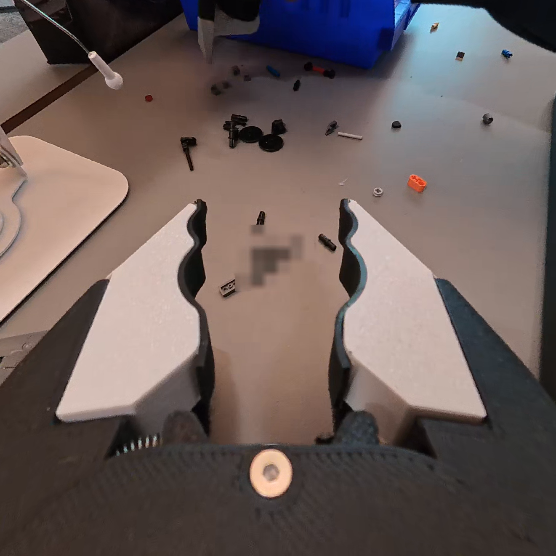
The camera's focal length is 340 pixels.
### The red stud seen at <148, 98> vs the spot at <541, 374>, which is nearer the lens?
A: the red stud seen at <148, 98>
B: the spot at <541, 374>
B

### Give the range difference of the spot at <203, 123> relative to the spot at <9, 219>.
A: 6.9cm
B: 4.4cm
A

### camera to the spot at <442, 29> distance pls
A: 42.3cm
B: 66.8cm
A

